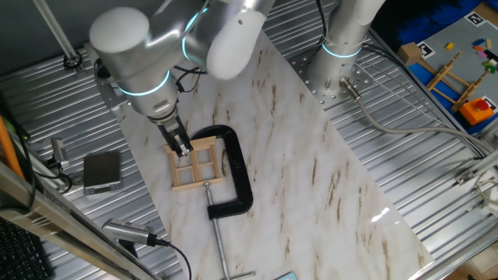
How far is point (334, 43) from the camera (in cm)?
104.3
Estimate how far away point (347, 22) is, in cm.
96.6
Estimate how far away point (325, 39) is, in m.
1.06
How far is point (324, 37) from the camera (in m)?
1.07
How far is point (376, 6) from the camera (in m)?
0.92
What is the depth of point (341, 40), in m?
1.02
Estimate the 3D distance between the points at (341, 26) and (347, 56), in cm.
11.7
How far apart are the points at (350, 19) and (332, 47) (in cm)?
11.8
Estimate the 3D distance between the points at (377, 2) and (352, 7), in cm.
6.4
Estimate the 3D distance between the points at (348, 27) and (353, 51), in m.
0.11
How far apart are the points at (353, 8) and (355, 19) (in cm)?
4.1
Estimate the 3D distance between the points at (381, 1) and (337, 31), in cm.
13.7
